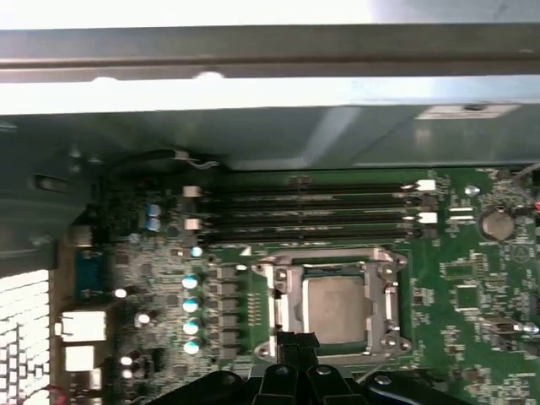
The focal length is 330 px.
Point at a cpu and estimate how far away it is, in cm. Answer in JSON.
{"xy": [336, 310], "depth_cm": 21.3}
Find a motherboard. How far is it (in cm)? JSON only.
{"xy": [472, 278], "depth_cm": 22.5}
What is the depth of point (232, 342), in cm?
21.2
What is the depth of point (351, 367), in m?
0.22
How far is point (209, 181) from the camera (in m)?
0.22
